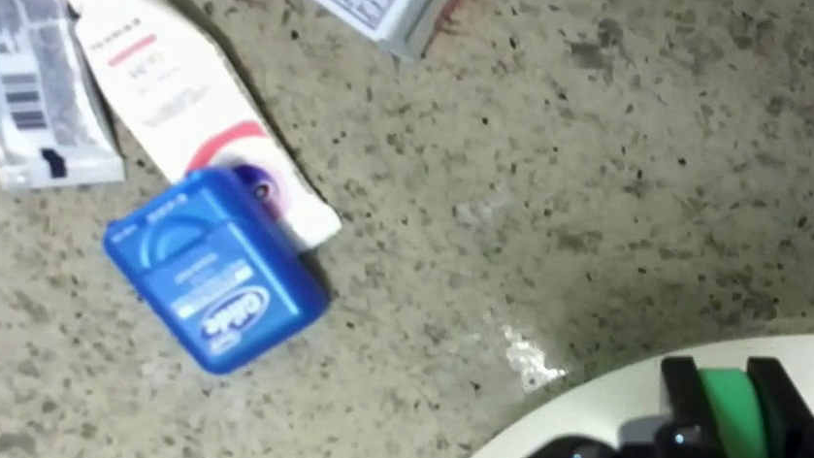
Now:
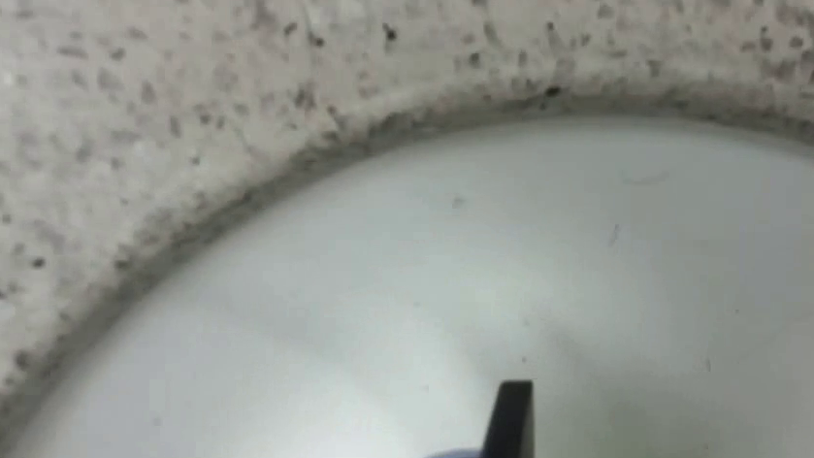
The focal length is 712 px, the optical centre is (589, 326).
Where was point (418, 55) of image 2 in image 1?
[501, 392]
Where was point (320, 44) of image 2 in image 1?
[441, 406]
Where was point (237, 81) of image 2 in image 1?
[404, 445]
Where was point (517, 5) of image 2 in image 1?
[549, 339]
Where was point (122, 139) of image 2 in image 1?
out of view
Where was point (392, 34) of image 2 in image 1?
[480, 385]
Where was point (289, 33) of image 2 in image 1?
[421, 406]
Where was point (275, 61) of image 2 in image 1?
[420, 426]
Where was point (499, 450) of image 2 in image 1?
on the gripper
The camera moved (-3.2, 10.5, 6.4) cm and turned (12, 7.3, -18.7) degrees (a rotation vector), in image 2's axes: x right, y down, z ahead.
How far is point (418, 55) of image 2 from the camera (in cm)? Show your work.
Same point in image 1: (501, 392)
Lens distortion: small
Without the rotation = (501, 392) rotated by (-12, -7.3, 18.7) degrees = (360, 499)
Disparity in y = 499 - 55 = 444 px
Pixels from centre = 499 - 326 = 173 px
Depth = (focal length × move down - pixels from centre × move ahead) / disparity = (712 × 10.5 - 173 × 6.4) / 444 = (7476 - 1107.2) / 444 = 6368.8 / 444 = 14.3 cm
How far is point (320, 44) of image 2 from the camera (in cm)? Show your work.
Same point in image 1: (441, 406)
Lens distortion: small
Without the rotation = (441, 406) rotated by (-12, -7.3, 18.7) degrees = (292, 494)
Disparity in y = 494 - 44 = 450 px
Pixels from centre = 494 - 326 = 168 px
Depth = (focal length × move down - pixels from centre × move ahead) / disparity = (712 × 10.5 - 168 × 6.4) / 450 = (7476 - 1075.2) / 450 = 6400.8 / 450 = 14.2 cm
